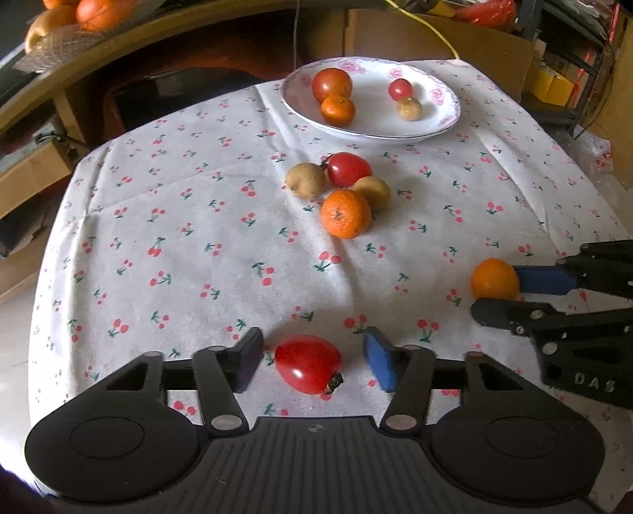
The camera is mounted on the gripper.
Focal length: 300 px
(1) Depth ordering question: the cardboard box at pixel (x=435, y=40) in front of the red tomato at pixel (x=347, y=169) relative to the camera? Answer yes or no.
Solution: No
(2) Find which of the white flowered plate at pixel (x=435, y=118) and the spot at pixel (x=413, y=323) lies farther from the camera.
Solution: The white flowered plate at pixel (x=435, y=118) is further.
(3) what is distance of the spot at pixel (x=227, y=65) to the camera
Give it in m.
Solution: I'd estimate 0.345m.
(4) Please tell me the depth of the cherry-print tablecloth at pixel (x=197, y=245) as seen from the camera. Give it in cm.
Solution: It's 20.8cm away.
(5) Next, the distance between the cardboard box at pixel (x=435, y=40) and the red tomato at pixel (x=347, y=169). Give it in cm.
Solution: Looks like 35.0cm.
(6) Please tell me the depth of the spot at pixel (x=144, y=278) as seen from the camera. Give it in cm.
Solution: The camera is 19.5cm from the spot at pixel (x=144, y=278).
